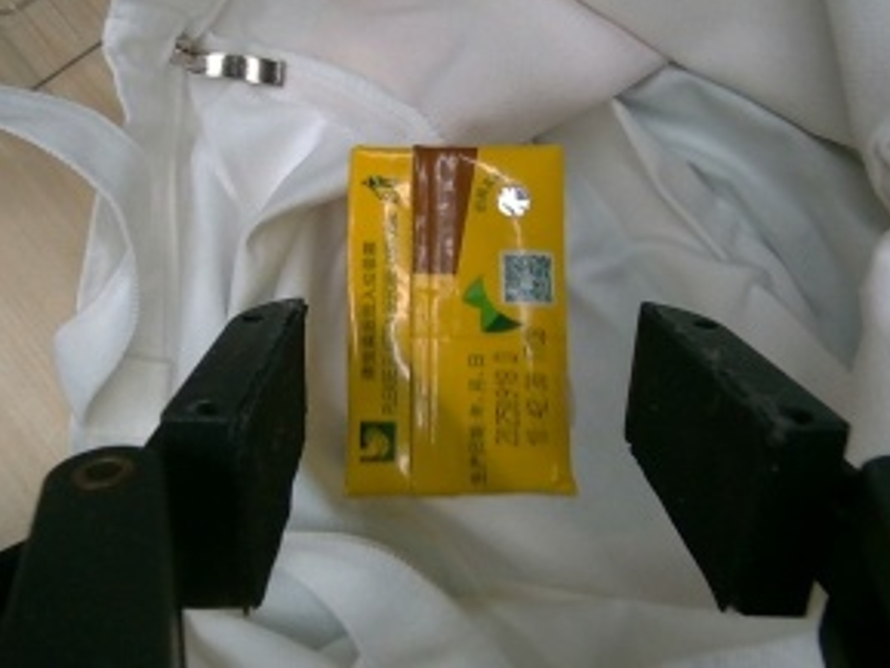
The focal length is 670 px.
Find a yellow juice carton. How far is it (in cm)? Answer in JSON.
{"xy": [457, 318], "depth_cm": 11.4}
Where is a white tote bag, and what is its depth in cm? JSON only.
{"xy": [737, 115], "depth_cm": 19.9}
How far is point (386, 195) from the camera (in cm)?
11.8
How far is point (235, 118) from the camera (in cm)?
20.6
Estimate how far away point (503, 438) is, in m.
0.111
